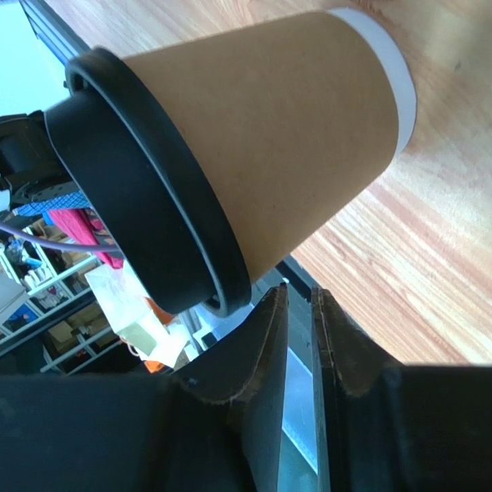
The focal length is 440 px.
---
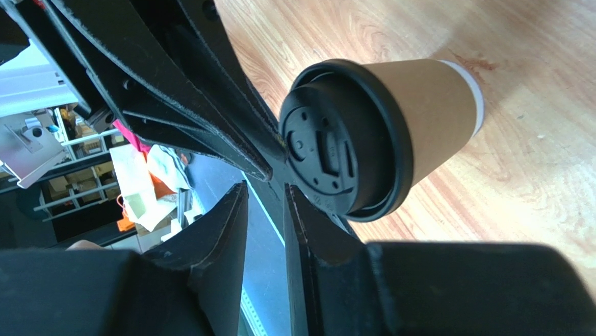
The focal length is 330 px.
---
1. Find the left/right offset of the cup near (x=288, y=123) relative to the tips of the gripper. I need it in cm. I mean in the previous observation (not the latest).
left 0.2
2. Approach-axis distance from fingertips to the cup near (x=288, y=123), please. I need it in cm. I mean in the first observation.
1.9
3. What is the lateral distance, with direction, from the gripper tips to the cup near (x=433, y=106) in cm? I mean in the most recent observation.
right 8.2
